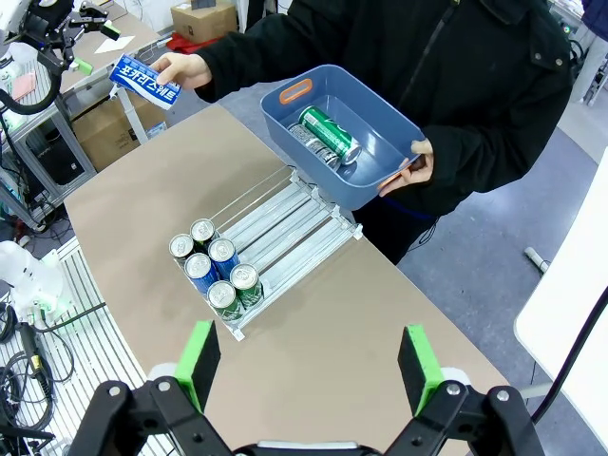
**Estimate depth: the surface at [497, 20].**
approximately 45.1 cm

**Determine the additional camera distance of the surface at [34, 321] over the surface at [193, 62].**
approximately 19.6 cm

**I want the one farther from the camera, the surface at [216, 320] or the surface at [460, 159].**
the surface at [216, 320]

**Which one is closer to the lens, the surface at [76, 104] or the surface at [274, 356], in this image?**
the surface at [274, 356]

